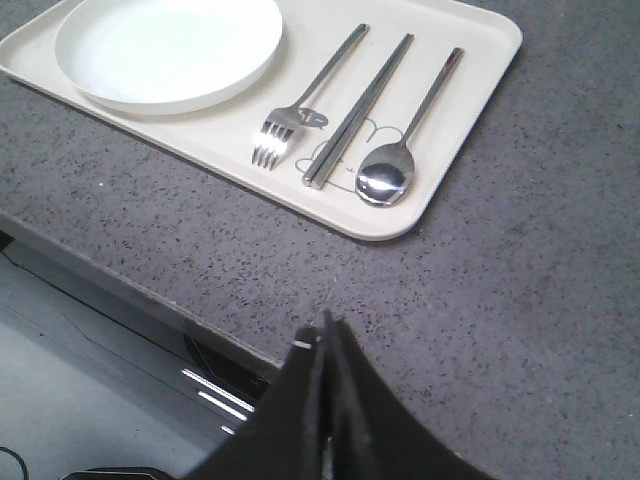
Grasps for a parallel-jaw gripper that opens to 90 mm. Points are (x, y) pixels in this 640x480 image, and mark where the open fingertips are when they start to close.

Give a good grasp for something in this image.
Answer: [[393, 128], [429, 139]]

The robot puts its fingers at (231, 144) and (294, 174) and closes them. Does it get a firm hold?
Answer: No

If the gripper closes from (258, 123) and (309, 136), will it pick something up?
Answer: Yes

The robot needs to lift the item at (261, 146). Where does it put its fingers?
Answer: [[259, 119], [312, 140]]

